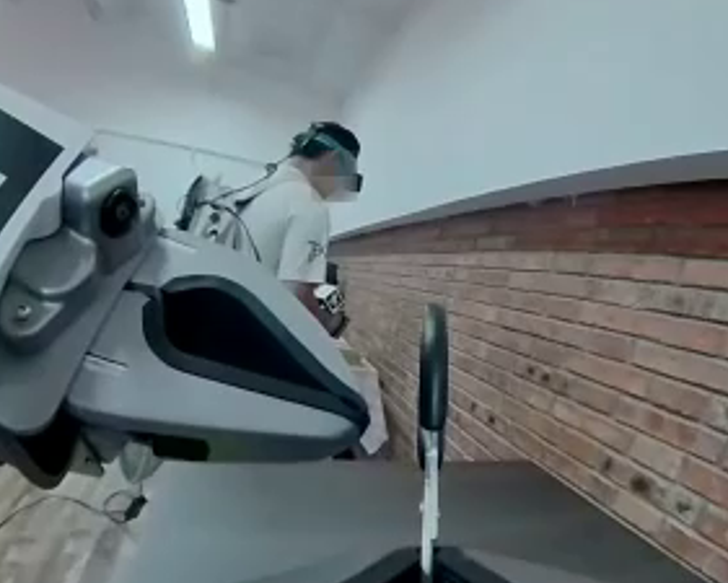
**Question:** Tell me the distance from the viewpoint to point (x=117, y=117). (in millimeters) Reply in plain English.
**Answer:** Seen from the camera, point (x=117, y=117) lies at a depth of 3898 millimeters.

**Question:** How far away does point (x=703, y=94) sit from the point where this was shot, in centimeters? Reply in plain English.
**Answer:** The distance from the camera to point (x=703, y=94) is 49.5 centimeters.

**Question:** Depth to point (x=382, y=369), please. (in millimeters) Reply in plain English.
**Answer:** The z-distance from the camera to point (x=382, y=369) is 2023 millimeters.

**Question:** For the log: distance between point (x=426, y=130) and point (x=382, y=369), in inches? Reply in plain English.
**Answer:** The Euclidean distance from point (x=426, y=130) to point (x=382, y=369) measures 46.2 inches.

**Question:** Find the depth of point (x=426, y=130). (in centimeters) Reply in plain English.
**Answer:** From the lens, point (x=426, y=130) is about 172.2 centimeters away.

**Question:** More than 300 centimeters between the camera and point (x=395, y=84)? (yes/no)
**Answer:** no

